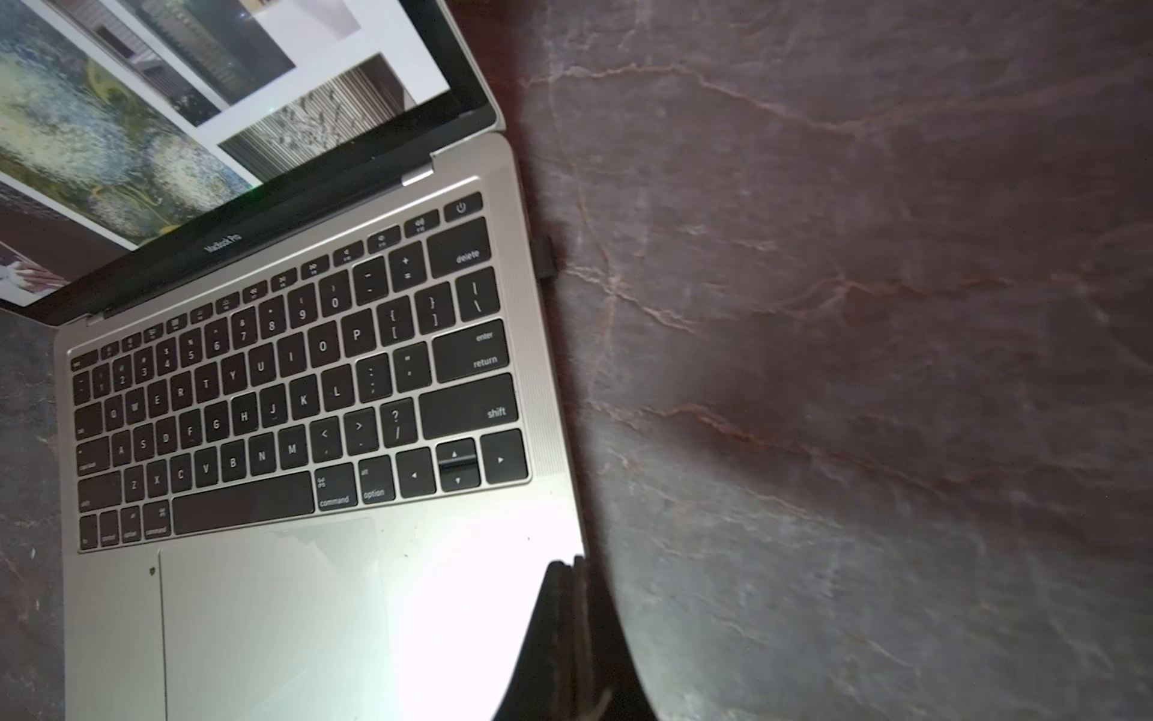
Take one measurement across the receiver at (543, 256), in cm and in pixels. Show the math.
Actual size ≈ 1.6 cm
Edge pixels: (539, 235), (548, 280)
Size in the image = sqrt((548 - 539)^2 + (280 - 235)^2) = 46 px
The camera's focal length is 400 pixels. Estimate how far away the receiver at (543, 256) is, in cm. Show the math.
Depth = focal length * actual size / size in the image = 400 * 1.6 / 46 = 13.9 cm
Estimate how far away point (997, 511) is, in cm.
10.8
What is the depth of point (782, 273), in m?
0.129
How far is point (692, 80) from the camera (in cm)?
14.2
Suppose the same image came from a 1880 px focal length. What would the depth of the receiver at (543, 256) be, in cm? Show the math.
Depth = focal length * actual size / size in the image = 1880 * 1.6 / 46 = 65.4 cm
